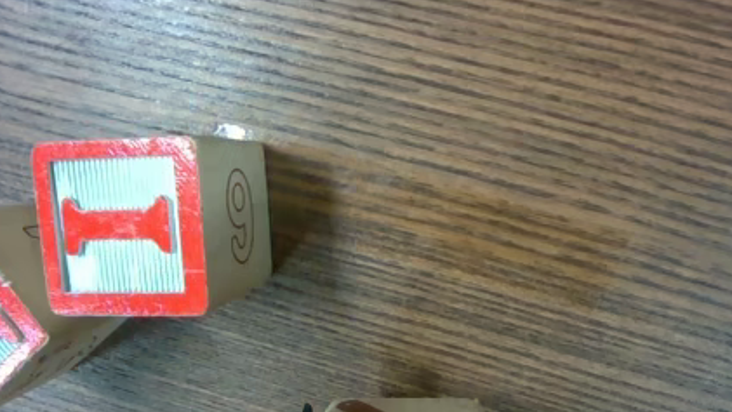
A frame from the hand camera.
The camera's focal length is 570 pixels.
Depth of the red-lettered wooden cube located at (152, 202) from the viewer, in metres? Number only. 0.092
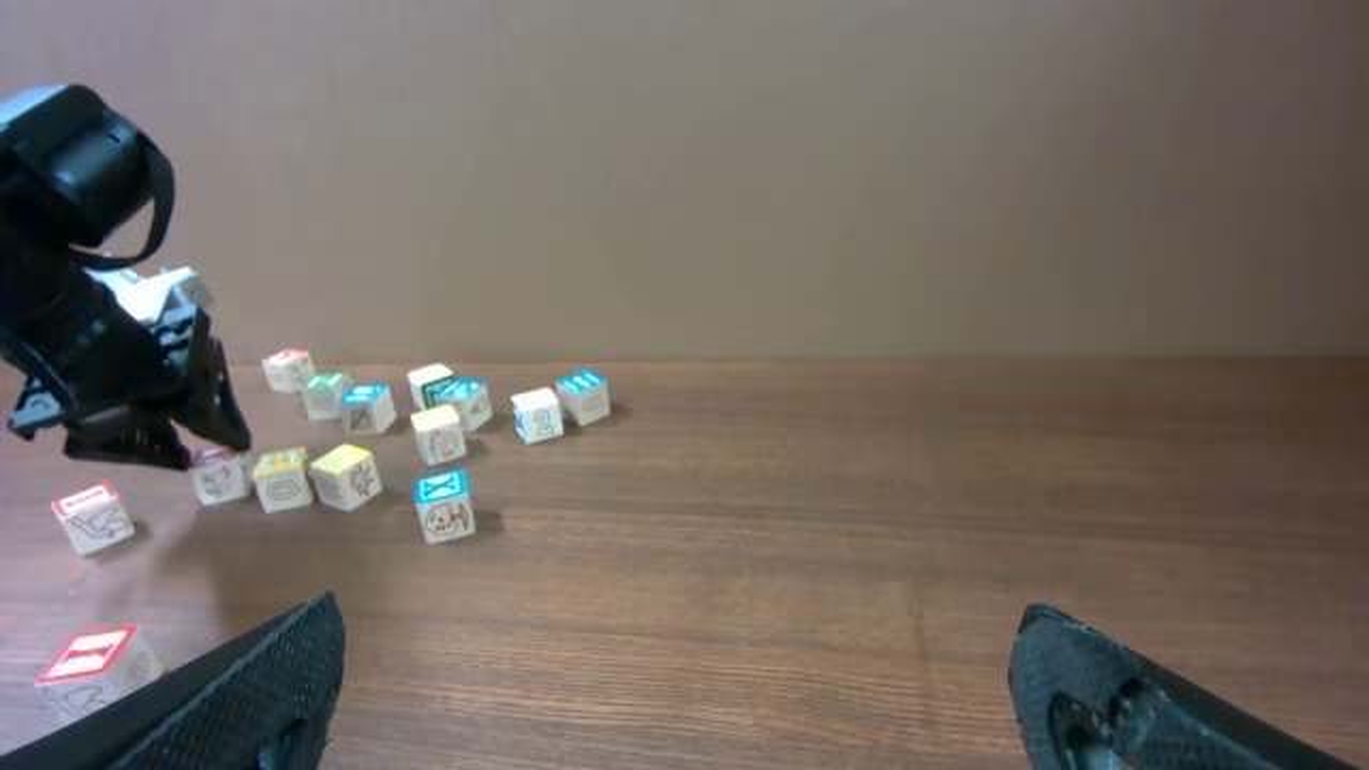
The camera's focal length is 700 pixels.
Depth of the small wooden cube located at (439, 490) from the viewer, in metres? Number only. 0.417
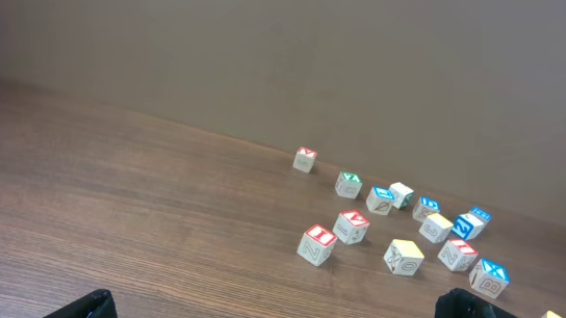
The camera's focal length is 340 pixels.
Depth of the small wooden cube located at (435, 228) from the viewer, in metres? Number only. 0.483
